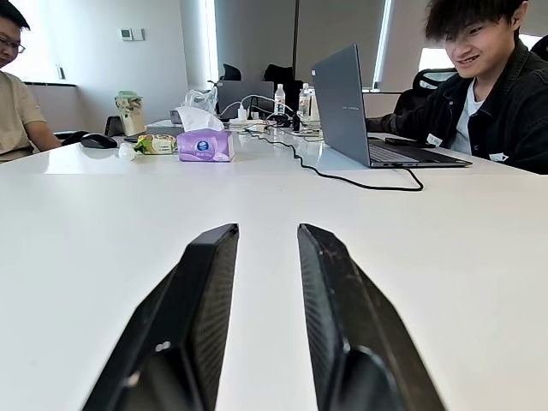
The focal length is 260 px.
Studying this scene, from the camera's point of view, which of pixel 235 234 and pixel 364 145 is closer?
pixel 235 234

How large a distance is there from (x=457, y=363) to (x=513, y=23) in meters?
0.911

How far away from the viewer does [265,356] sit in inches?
6.24

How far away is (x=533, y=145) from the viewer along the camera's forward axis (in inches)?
25.61

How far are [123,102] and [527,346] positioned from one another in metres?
1.128

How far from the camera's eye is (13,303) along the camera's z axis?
0.195 meters

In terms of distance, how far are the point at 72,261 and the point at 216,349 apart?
0.253 m

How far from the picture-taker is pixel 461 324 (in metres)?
0.182

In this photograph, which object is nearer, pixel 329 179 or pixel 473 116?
pixel 329 179

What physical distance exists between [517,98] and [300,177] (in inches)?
26.02

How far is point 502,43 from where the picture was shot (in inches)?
26.17

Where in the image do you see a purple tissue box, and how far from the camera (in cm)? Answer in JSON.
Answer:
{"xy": [205, 143], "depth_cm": 60.3}

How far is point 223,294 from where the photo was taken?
7.5cm

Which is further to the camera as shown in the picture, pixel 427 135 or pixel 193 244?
pixel 427 135

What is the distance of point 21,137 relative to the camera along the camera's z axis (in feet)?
3.235

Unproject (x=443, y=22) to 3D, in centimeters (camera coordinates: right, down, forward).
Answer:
(43.6, -51.6, 67.1)

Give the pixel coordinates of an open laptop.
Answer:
(348, 107)

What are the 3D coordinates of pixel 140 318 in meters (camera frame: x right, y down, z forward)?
(-0.031, 0.022, 0.059)

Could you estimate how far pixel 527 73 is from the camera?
2.203 feet
